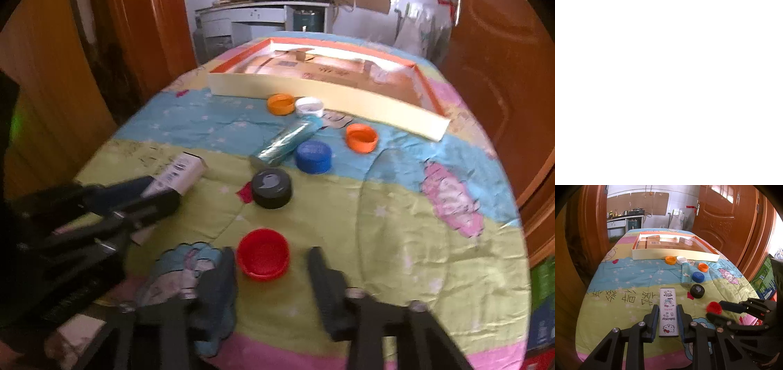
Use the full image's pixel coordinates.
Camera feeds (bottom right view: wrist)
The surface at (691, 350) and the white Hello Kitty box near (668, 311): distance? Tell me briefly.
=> About 7 centimetres.
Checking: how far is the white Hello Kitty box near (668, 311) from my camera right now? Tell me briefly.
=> It's about 12 centimetres away.
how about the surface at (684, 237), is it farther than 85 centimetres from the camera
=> no
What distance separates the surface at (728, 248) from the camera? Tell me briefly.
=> 57 centimetres or so.
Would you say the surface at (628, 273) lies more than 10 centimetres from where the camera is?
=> yes
